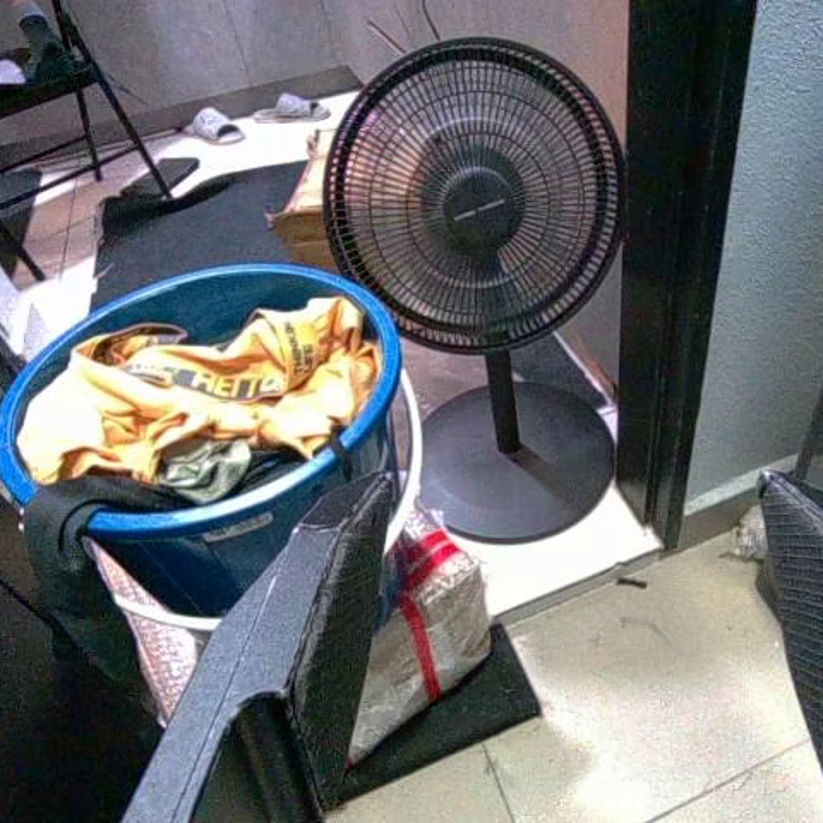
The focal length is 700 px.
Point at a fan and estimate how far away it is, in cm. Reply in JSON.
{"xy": [475, 162], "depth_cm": 73.1}
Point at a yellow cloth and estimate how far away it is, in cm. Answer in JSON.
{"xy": [136, 393], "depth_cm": 53.9}
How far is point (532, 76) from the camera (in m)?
0.704
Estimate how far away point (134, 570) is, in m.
0.467
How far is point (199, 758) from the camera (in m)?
0.063
